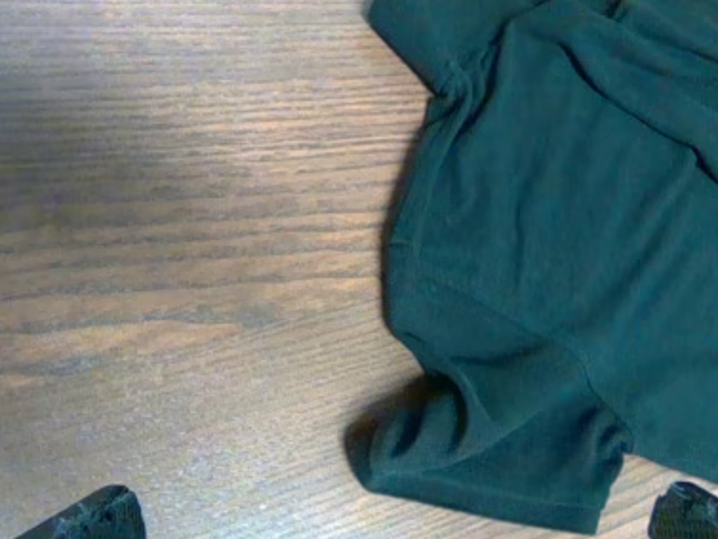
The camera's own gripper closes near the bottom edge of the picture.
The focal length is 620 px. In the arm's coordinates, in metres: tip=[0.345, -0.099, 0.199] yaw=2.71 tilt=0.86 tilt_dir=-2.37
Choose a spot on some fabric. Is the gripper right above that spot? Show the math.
Fabric: at (673, 299)
Where the gripper would land: (217, 509)
Gap right in the image ≈ 0.283 m
Gap up in the image ≈ 0.137 m
Image right, in the arm's axes = (cos(yaw), sin(yaw)) = (cos(2.71), sin(2.71)) = (-0.908, 0.418)
Image up, in the arm's axes = (-sin(yaw), cos(yaw)) = (-0.418, -0.908)
Move = gap right × image right + gap up × image up = 0.283 × (-0.908, 0.418) + 0.137 × (-0.418, -0.908) = (-0.314, -0.006) m
Goal = tip + move = (0.345, -0.099) + (-0.314, -0.006) = (0.031, -0.105) m
Distance to move = √((-0.314)² + (-0.006)²) = 0.314 m
Lined up (within 0.02 m)? 0.314 ≥ 0.02, so no
